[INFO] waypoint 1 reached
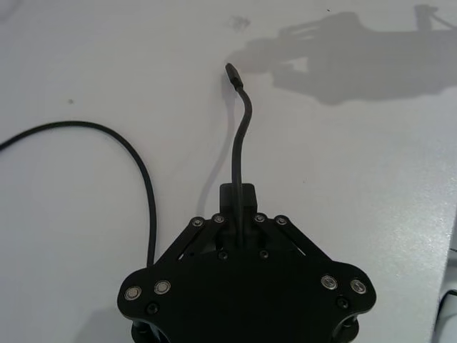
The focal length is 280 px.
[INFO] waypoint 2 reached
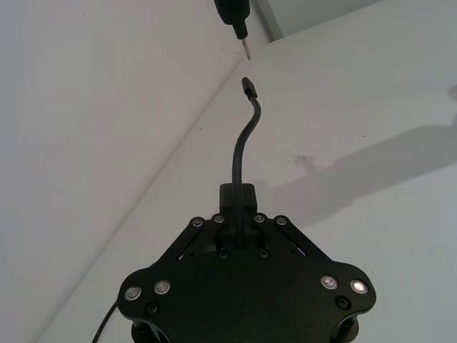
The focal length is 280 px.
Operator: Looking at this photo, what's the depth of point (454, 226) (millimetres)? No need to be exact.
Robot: 245
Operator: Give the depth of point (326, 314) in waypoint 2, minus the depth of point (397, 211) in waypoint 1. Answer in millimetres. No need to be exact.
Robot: -106
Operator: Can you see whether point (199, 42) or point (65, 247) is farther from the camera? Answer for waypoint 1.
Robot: point (199, 42)
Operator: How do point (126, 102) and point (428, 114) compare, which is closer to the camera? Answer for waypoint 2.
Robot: point (428, 114)
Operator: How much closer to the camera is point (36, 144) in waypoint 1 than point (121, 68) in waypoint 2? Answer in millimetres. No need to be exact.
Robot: 266
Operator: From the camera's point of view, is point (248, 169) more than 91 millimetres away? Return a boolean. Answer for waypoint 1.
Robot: true
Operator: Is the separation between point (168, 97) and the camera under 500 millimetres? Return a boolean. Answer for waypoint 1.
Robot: true
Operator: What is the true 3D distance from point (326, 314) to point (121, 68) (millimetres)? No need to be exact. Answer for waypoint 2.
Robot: 544
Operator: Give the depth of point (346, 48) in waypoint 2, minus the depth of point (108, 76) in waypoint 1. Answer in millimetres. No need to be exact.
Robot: 297
